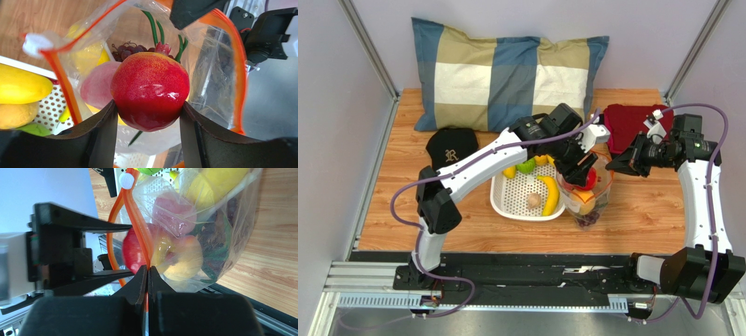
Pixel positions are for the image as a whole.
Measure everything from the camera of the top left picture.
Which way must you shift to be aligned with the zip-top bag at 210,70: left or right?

With the gripper as reference, the zip-top bag at 210,70 sits to the right.

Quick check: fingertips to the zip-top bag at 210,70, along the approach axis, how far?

Ignoring sideways offset, the zip-top bag at 210,70 is ahead of the fingertips along the gripper's axis by 0.202 m.

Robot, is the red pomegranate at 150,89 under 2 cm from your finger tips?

No.

